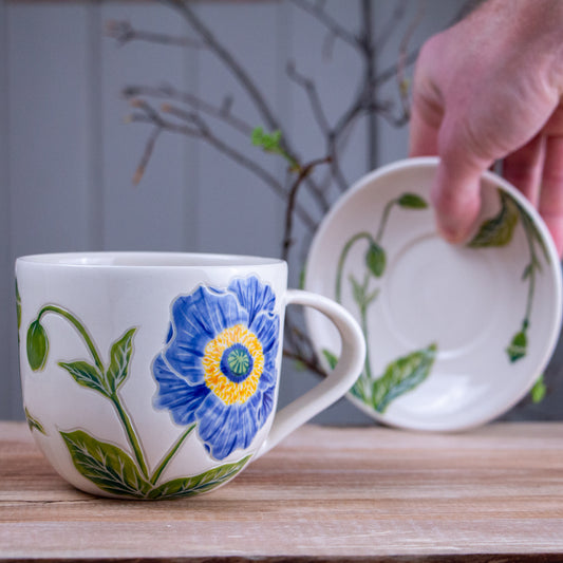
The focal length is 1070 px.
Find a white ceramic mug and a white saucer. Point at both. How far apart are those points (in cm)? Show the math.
White ceramic mug: at (162, 367), depth: about 36.1 cm
White saucer: at (436, 299), depth: about 50.6 cm
Gap in the image plane: about 11.5 cm
Depth gap = 50.6 - 36.1 = 14.5 cm
Straight-line distance = sqrt(gap in the image plane^2 + depth gap^2) = sqrt(11.5^2 + 14.5^2) = 18.5 cm
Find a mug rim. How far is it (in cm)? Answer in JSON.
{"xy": [147, 259], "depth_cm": 43.6}
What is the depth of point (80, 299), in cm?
36.0
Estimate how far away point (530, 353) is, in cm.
48.2
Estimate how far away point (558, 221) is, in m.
0.525
